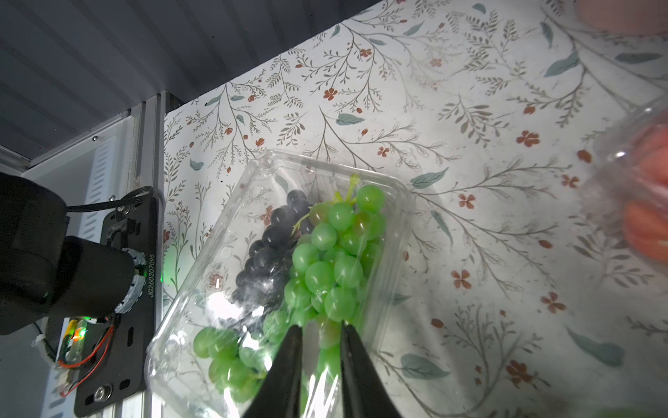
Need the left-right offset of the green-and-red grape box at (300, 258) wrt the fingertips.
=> 1.7 cm to the left
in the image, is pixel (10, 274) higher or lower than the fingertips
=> higher
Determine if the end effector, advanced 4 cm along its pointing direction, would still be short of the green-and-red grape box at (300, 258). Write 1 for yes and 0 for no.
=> 1
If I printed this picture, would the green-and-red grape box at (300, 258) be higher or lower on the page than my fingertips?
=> higher
